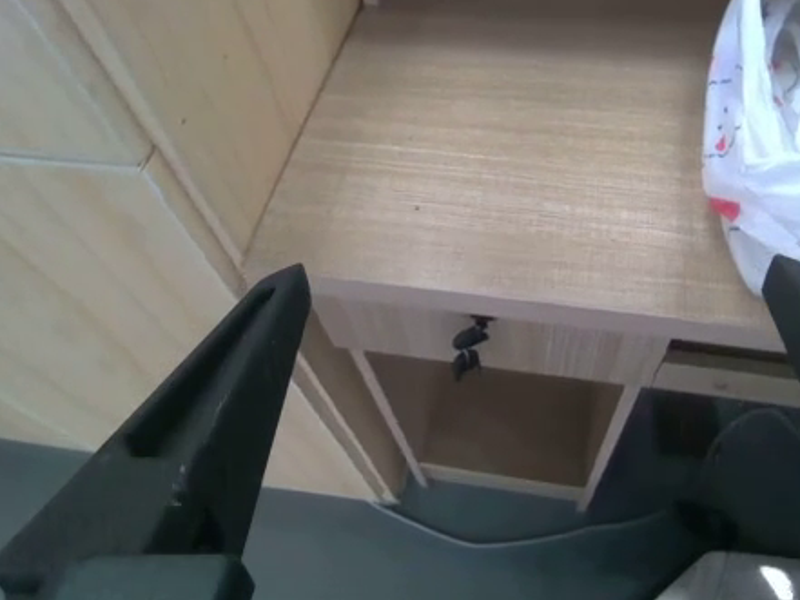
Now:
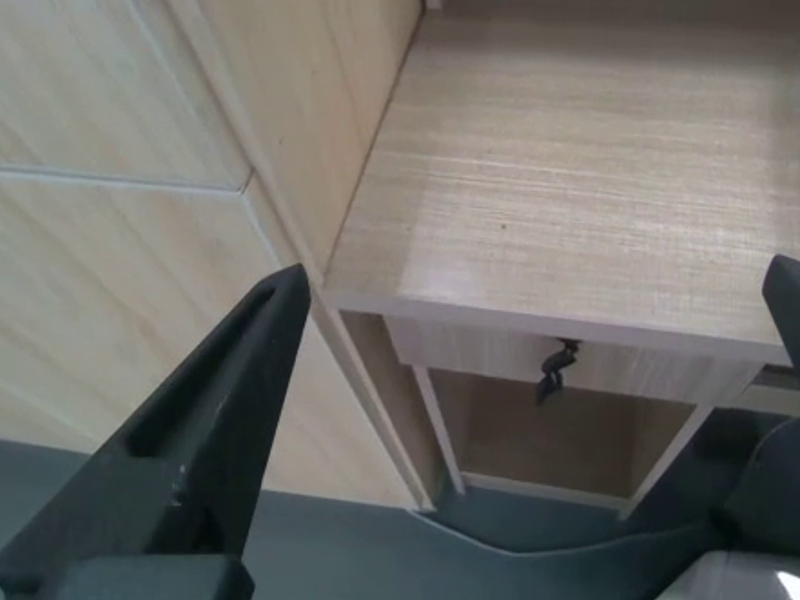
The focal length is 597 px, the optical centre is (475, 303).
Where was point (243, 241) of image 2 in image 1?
[154, 218]
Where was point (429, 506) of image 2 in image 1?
[390, 498]
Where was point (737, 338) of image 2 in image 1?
[639, 313]
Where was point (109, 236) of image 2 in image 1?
[30, 214]
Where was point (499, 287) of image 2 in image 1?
[410, 265]
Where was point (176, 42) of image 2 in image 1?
[58, 21]
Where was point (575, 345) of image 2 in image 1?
[486, 321]
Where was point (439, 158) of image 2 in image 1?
[364, 145]
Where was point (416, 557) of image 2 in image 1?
[378, 548]
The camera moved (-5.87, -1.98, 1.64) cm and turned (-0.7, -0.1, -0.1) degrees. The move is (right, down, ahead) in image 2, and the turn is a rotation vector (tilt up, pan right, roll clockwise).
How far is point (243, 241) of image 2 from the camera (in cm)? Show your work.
In image 1: (154, 218)
Lens distortion: small
With the camera's turn undone = (154, 218) rotated by (0.7, 0.1, 0.1) degrees = (155, 210)
Disparity in x = 155 - 243 = -88 px
Pixels from centre = 155 - 475 = -320 px
Depth = (focal length * move right - pixels from centre * move ahead) / disparity = (597 * (-5.87) - (-320) * 1.64) / (-88) = (-3504.39 - (-524.8)) / (-88) = -2979.59 / (-88) = 33.9 cm
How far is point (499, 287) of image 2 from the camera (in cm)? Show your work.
In image 1: (410, 265)
Lens distortion: small
With the camera's turn undone = (410, 265) rotated by (0.7, 0.1, 0.1) degrees = (411, 258)
Disparity in x = 411 - 499 = -88 px
Pixels from centre = 411 - 475 = -64 px
Depth = (focal length * move right - pixels from centre * move ahead) / disparity = (597 * (-5.87) - (-64) * 1.64) / (-88) = (-3504.39 - (-104.96)) / (-88) = -3399.43 / (-88) = 38.6 cm
